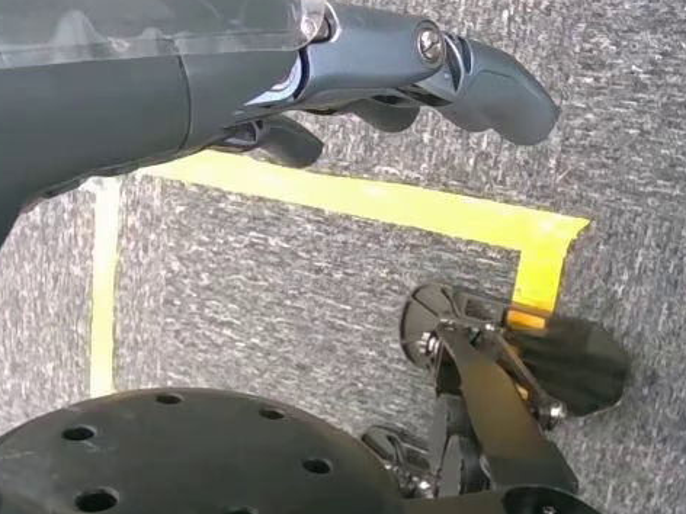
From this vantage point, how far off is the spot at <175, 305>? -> About 68 cm
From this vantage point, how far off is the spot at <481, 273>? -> About 52 cm
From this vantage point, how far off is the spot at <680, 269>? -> About 45 cm
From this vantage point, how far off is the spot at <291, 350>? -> About 62 cm
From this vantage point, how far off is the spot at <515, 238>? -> About 50 cm
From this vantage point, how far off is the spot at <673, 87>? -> About 44 cm
